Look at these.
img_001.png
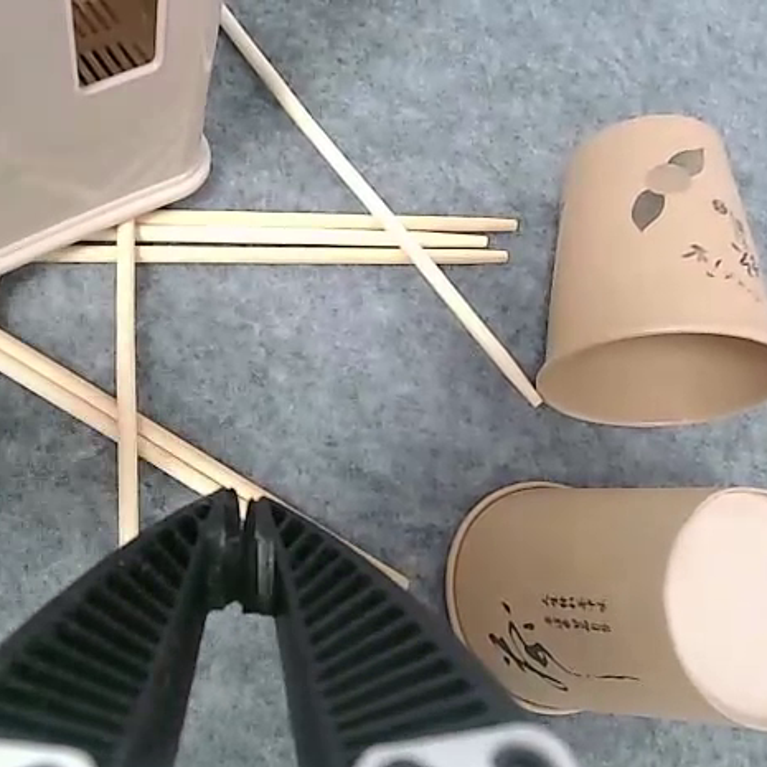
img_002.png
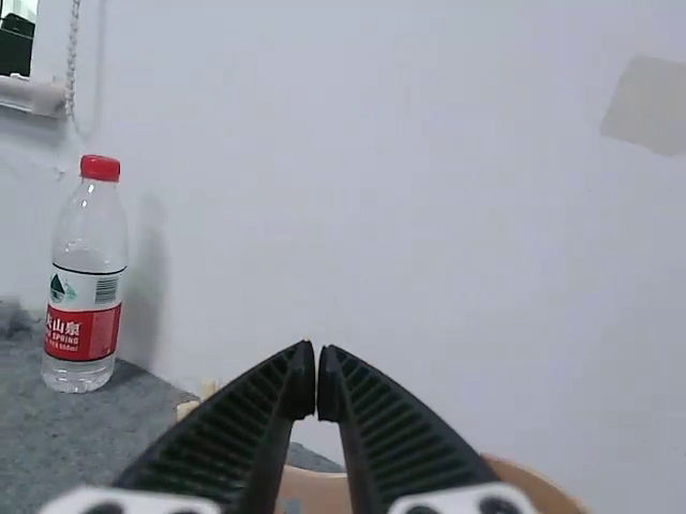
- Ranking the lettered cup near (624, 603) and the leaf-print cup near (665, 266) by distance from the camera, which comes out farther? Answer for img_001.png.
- I'd go with the leaf-print cup.
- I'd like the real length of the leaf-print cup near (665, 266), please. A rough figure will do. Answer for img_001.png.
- close to 104 millimetres
